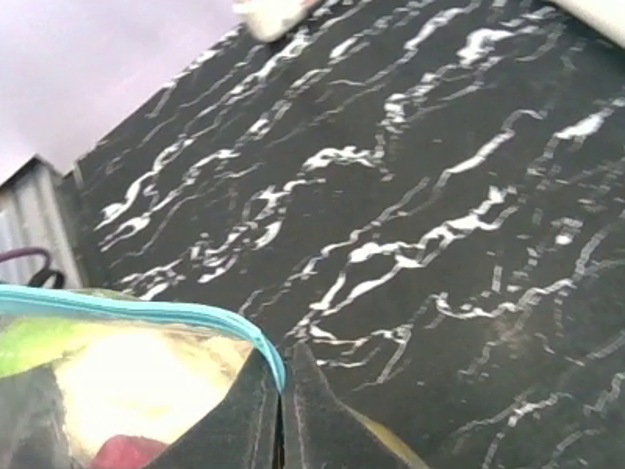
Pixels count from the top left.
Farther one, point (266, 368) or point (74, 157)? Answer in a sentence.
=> Point (74, 157) is more distant.
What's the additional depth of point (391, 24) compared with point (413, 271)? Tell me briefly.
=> Approximately 15.3 centimetres.
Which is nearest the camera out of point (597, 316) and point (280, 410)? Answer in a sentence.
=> That would be point (280, 410).
